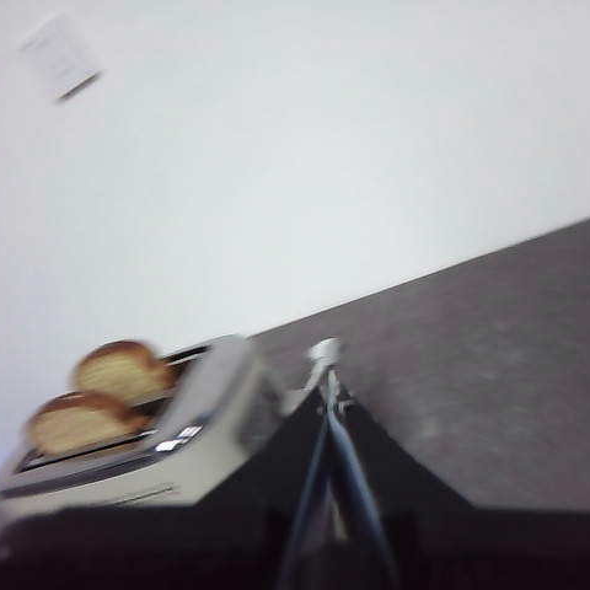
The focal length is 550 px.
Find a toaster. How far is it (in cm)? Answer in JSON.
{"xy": [218, 412], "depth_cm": 41.6}
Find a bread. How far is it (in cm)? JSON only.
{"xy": [76, 420], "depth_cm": 44.3}
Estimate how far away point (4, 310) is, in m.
1.089
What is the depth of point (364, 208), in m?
0.835
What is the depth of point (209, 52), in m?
0.772
